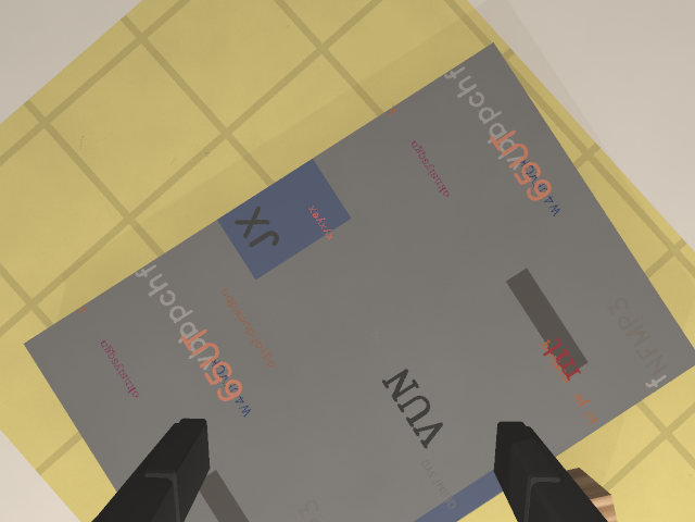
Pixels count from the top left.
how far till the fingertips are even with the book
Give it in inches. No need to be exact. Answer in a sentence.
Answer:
The axial distance from the jaws to the book is 3 in.
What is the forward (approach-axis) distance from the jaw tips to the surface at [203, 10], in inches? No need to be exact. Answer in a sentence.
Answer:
The forward distance from the fingertips along the gripper's pointing direction to the surface at [203, 10] is 5 in.
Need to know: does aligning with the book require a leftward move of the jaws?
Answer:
no
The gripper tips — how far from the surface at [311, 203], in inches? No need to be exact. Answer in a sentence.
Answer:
The separation between the fingertips and the surface at [311, 203] measures 4 in.
